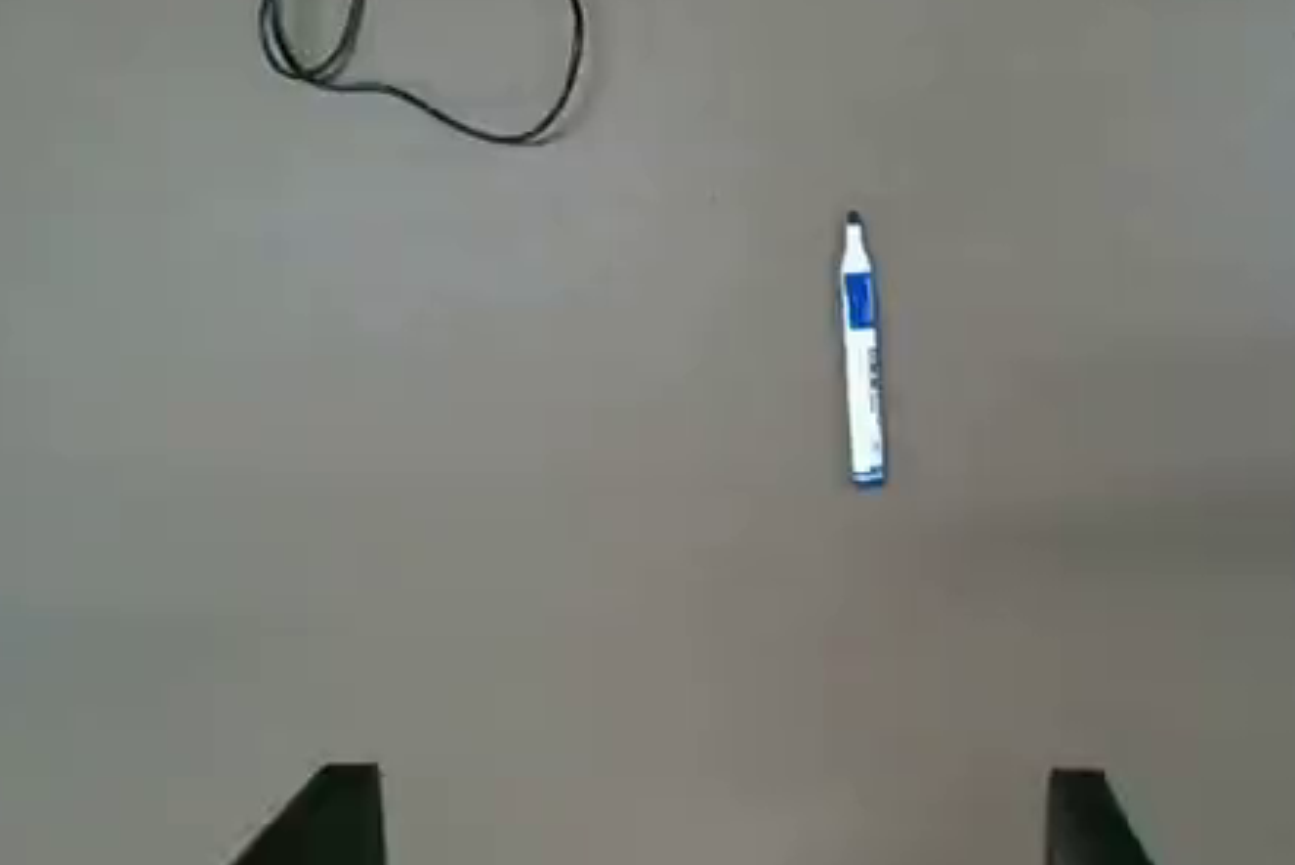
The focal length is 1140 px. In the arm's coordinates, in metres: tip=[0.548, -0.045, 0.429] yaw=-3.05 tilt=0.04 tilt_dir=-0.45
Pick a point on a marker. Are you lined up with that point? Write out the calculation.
Marker: pixel (865, 350)
Where the gripper would land: (810, 429)
Error right in the image ≈ 0.028 m
Error up in the image ≈ 0.041 m
Image right, in the arm's axes = (cos(yaw), sin(yaw)) = (cos(-3.05), sin(-3.05)) = (-0.996, -0.091)
Image up, in the arm's axes = (-sin(yaw), cos(yaw)) = (0.091, -0.996)
Move = error right × image right + error up × image up = 0.028 × (-0.996, -0.091) + 0.041 × (0.091, -0.996) = (-0.024, -0.043) m
Goal = tip + move = (0.548, -0.045) + (-0.024, -0.043) = (0.524, -0.088) m
Length of the move = √((-0.024)² + (-0.043)²) = 0.049 m
Lined up (within 0.02 m)? 0.049 ≥ 0.02, so no
